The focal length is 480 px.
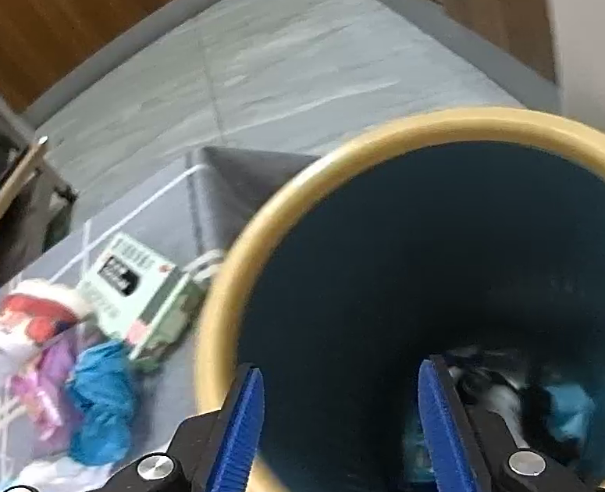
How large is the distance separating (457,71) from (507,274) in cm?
50.2

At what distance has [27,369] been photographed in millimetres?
287

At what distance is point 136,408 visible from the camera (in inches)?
11.46

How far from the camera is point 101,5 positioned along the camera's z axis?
1414 mm

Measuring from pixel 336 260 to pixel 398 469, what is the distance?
199mm

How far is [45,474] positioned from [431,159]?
1.042 feet

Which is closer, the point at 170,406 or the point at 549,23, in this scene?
the point at 170,406

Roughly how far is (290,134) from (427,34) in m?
0.331

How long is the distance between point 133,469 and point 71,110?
1729mm

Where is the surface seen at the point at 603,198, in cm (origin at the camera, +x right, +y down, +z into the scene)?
(16.2, -2.7, 22.3)

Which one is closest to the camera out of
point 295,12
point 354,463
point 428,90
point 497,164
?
point 497,164

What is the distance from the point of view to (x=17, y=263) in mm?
770

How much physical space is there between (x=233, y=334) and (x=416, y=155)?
154 mm

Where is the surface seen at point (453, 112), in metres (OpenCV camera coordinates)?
(0.091, -0.081, 0.274)

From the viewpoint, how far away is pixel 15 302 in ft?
1.073

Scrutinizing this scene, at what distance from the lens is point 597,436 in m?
0.304

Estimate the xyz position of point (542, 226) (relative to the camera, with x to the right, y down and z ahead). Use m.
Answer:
(0.156, -0.013, 0.285)

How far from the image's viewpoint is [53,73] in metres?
1.521

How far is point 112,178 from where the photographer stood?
1034 millimetres

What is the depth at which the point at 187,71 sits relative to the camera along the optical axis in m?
1.220

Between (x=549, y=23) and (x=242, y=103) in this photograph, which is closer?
(x=549, y=23)

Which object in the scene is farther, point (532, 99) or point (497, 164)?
point (532, 99)

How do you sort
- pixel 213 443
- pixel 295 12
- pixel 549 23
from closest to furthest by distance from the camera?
pixel 213 443 < pixel 549 23 < pixel 295 12
